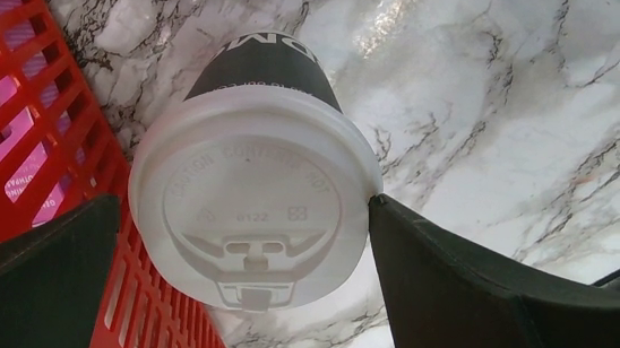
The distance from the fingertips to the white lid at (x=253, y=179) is 1.6cm.
